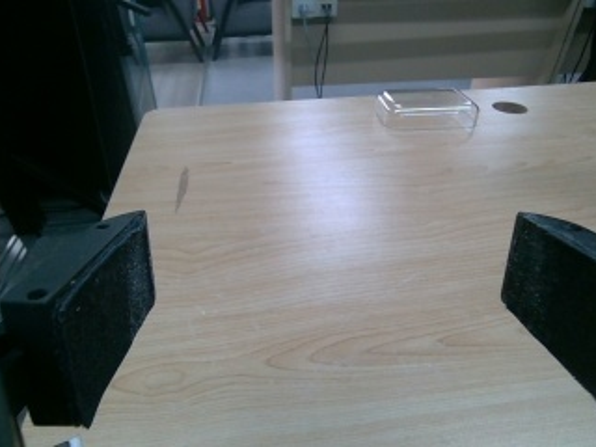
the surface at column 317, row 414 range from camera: 23.6 cm
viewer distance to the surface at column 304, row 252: 35.4 cm
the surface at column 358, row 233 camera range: 37.5 cm
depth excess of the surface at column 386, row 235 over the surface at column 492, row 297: 6.1 cm
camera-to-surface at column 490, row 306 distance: 30.2 cm
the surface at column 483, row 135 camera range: 53.8 cm
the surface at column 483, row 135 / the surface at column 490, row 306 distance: 31.2 cm
